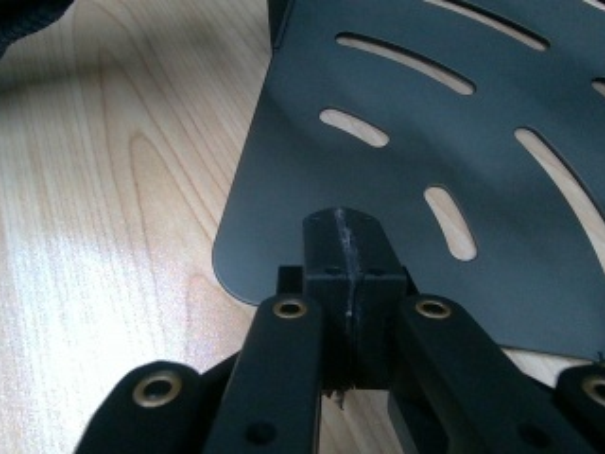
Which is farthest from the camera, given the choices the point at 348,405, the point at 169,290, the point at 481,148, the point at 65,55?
the point at 65,55

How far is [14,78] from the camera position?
15.4 cm

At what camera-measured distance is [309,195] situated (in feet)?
0.41

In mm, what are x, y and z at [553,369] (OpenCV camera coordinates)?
(62, 35, 101)

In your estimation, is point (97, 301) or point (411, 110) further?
point (411, 110)

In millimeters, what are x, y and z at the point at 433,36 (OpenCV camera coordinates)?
(52, -75, 162)

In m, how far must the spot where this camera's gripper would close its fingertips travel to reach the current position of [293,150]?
0.04

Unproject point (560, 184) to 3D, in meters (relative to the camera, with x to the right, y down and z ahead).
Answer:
(0.080, -0.013, 0.128)

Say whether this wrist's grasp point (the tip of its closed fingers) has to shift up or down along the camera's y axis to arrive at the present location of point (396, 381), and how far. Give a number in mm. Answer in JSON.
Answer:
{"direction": "down", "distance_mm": 20}

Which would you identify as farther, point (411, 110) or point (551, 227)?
point (411, 110)

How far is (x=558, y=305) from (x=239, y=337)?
8.4 cm

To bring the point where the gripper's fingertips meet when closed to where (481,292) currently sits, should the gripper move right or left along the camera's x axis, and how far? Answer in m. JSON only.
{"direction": "right", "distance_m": 0.041}

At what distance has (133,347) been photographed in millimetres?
105

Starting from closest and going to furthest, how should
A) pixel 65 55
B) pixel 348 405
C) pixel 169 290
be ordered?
pixel 348 405
pixel 169 290
pixel 65 55

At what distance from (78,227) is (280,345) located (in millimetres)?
90

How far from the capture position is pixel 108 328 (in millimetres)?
107

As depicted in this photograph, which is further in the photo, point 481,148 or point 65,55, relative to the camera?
point 65,55

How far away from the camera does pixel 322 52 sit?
0.519ft

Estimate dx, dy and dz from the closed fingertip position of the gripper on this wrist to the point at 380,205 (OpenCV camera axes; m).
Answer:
(0.017, -0.015, 0.012)

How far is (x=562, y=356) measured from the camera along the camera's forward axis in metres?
0.10

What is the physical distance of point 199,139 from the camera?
0.456 feet

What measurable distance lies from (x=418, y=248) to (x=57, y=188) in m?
0.11

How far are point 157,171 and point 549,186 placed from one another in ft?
0.41

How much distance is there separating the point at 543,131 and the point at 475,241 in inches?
2.04

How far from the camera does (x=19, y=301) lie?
0.11m

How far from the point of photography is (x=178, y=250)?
0.12m

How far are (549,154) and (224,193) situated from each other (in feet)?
0.35
